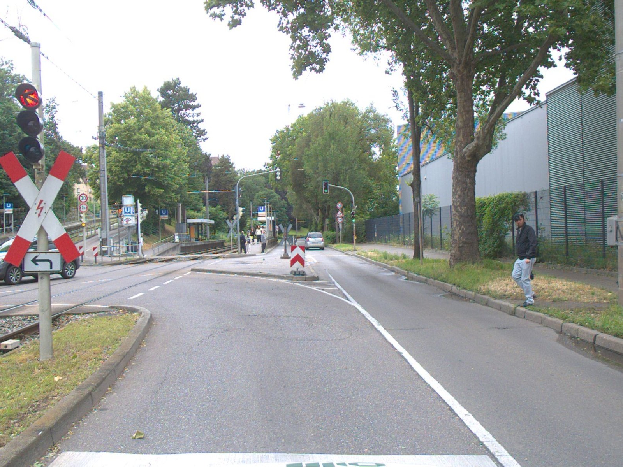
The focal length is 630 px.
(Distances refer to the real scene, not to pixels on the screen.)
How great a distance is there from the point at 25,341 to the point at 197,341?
10.4ft

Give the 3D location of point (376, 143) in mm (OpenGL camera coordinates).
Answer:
(7528, 10054, -73210)

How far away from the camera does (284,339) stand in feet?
29.8

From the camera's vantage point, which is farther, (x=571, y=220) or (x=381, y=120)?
(x=381, y=120)

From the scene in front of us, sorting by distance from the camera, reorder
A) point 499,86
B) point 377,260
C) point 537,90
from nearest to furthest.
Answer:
point 537,90 < point 499,86 < point 377,260

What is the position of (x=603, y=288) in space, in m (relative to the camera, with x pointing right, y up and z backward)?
(6.57, -1.19, -14.23)

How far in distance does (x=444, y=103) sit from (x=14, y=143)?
6472cm

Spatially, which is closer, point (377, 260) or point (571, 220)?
point (571, 220)

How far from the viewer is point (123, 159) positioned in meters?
56.2

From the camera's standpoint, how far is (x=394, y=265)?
91.8 feet

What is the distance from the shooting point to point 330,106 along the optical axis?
246 ft

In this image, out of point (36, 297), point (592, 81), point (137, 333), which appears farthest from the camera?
point (36, 297)

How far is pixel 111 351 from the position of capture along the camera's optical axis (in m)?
7.51

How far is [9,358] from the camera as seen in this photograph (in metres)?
7.62

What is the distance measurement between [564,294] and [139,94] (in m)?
52.5

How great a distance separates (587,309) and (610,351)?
223 centimetres

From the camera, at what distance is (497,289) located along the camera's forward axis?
14.8 meters

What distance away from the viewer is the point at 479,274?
56.0ft

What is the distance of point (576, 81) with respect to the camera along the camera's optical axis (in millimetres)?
17504

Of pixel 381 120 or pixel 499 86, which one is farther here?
pixel 381 120

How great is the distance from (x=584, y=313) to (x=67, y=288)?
49.8 feet

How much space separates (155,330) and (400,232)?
44.6m

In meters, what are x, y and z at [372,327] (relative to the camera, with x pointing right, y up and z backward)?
(1.03, -1.51, -10.57)
